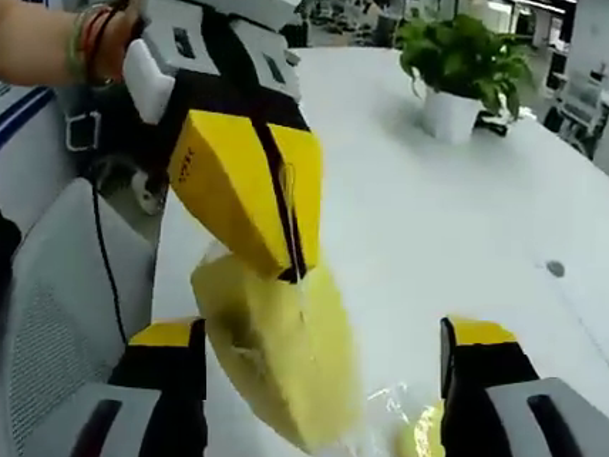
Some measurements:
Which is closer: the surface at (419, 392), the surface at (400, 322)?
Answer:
The surface at (419, 392).
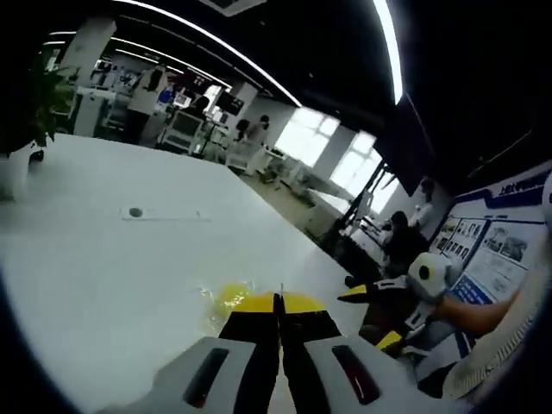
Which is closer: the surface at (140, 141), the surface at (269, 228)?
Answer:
The surface at (269, 228).
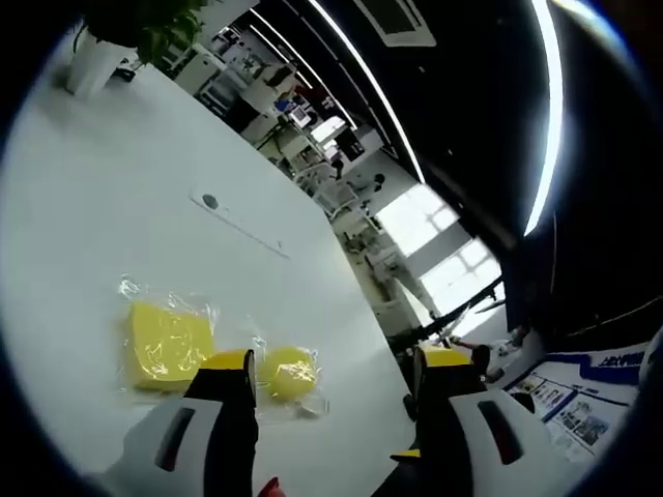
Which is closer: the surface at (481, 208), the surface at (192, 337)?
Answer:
The surface at (192, 337).
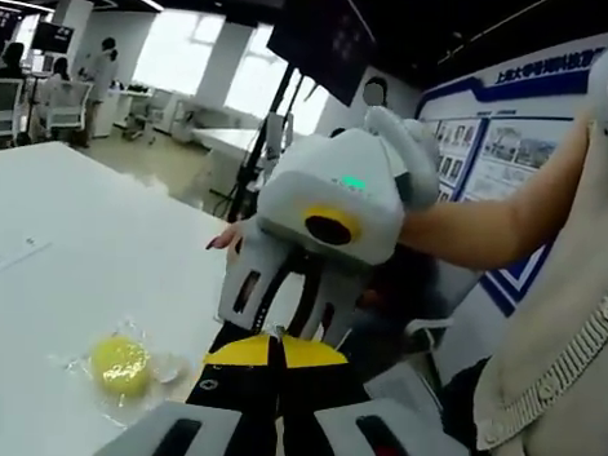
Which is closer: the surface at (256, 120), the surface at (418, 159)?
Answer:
The surface at (418, 159).
